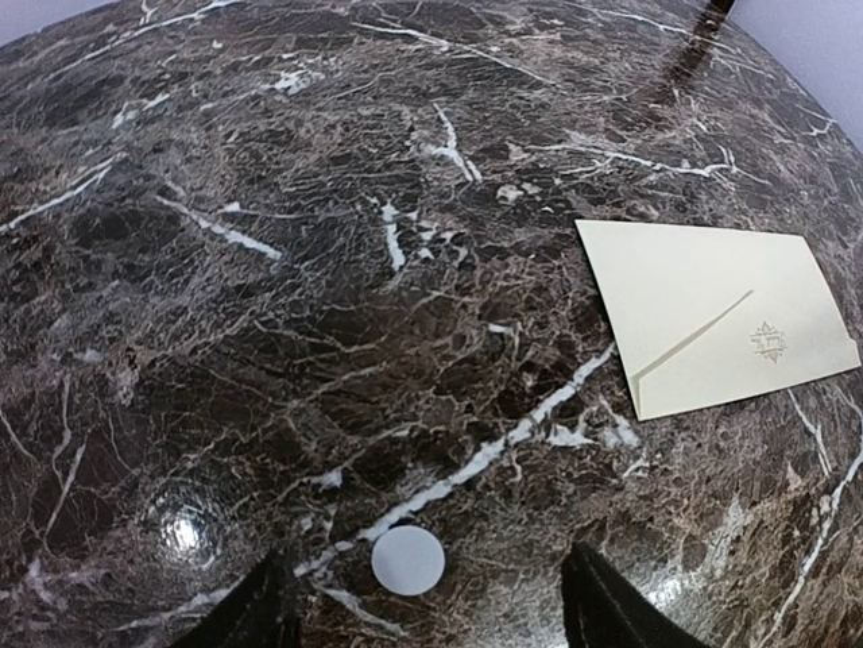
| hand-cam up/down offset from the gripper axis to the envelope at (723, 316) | up 0.3cm |
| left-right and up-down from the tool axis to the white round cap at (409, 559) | left 0.7cm / down 5.0cm |
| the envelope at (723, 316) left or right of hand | right |
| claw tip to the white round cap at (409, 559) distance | 6.6cm |
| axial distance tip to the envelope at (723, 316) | 14.0cm |
